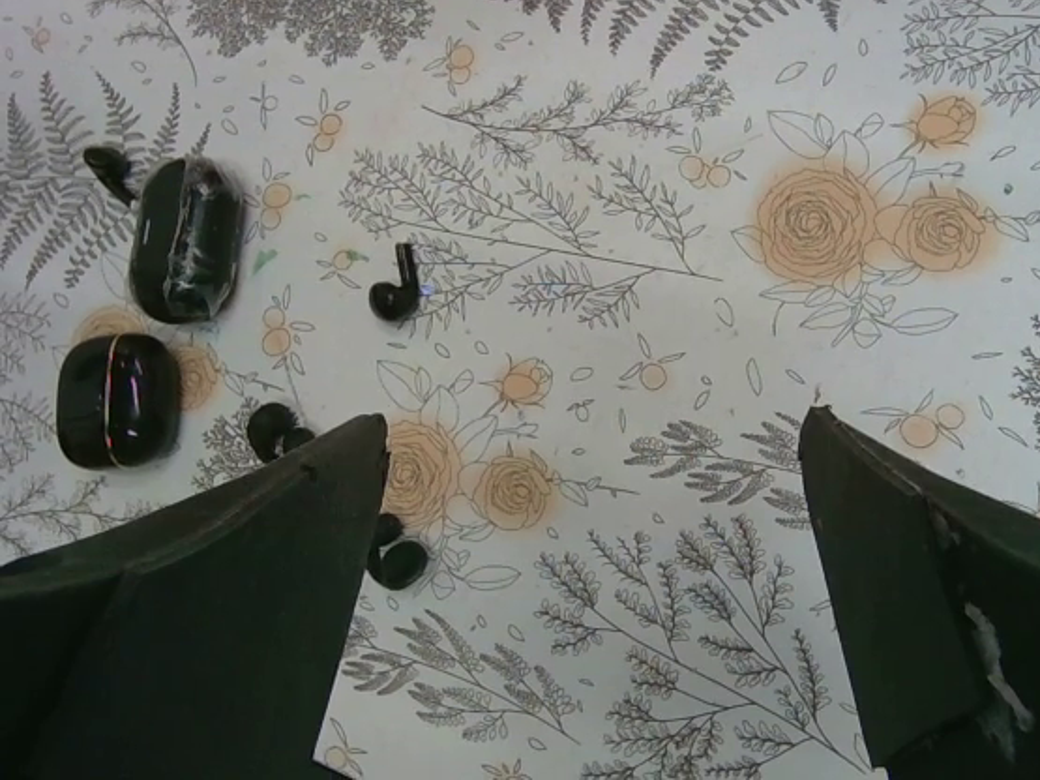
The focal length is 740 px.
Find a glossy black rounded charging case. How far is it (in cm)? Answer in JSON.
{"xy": [118, 381], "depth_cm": 27.7}
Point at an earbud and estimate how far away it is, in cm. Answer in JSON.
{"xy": [394, 302], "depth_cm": 27.5}
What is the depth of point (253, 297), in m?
0.297
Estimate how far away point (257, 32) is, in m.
0.316
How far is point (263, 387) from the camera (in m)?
0.291
